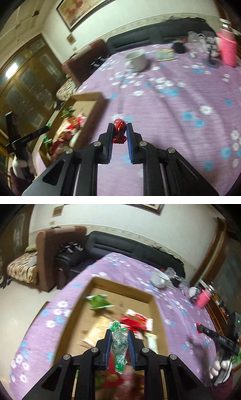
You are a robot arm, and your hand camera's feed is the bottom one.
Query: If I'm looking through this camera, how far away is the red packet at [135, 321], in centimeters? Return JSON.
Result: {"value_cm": 20.6}
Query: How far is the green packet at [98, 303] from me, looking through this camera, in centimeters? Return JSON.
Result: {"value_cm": 20.4}
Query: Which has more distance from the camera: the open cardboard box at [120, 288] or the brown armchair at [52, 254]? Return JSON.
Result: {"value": "brown armchair"}
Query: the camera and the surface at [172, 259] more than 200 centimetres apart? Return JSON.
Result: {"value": false}
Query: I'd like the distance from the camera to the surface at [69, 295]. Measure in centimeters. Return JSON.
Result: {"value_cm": 22.3}
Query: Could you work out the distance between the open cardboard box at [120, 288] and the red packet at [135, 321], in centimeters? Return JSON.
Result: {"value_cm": 12.0}
